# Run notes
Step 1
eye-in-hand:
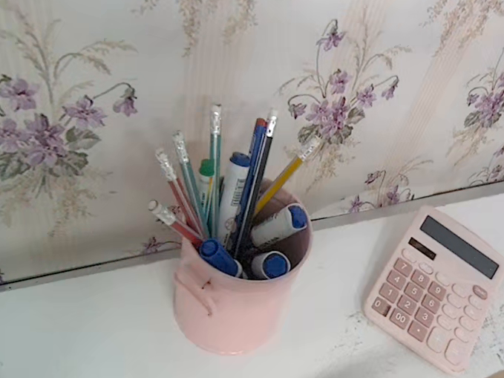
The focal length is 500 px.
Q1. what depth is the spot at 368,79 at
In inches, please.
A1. It's about 18.0in away.

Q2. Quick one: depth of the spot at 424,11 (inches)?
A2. Roughly 16.6in.

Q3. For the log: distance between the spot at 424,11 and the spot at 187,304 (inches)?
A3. I get 11.7in.

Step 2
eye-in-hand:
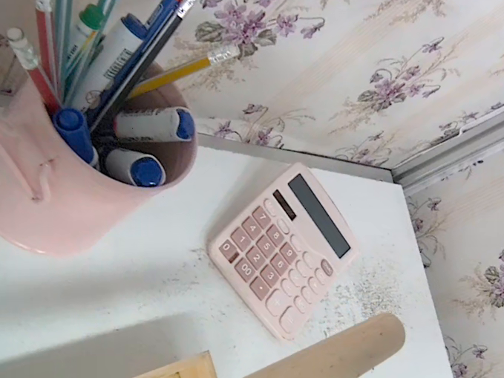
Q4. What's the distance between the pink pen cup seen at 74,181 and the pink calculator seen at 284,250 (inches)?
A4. Close to 9.5in.

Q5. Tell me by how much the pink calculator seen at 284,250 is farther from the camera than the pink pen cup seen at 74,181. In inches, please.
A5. The pink calculator seen at 284,250 is 7.8in farther back.

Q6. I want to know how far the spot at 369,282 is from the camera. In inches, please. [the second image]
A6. The camera is 24.3in from the spot at 369,282.

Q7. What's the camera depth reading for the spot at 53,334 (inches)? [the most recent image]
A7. The camera is 14.4in from the spot at 53,334.

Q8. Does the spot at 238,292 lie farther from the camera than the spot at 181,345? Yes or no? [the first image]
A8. No

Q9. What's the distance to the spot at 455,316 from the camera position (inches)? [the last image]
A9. 29.0in or so.

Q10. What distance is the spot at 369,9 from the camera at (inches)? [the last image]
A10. It's roughly 17.7in from the lens.

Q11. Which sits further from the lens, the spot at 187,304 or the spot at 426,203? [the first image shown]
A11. the spot at 426,203

